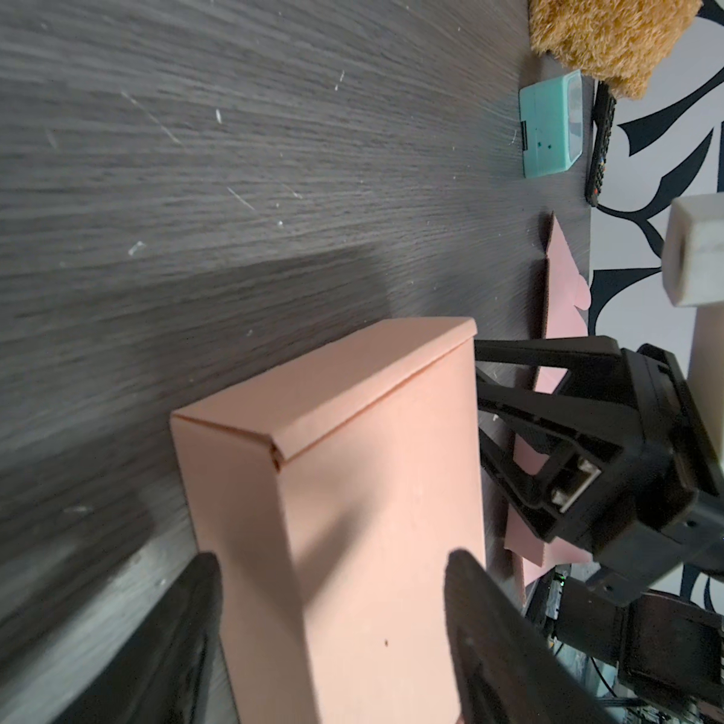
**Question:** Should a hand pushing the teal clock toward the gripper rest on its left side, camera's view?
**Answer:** no

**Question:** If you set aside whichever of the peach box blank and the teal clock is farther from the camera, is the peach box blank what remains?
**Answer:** yes

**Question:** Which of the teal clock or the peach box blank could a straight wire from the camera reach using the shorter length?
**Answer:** the peach box blank

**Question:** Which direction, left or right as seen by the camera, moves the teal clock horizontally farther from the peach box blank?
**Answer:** right

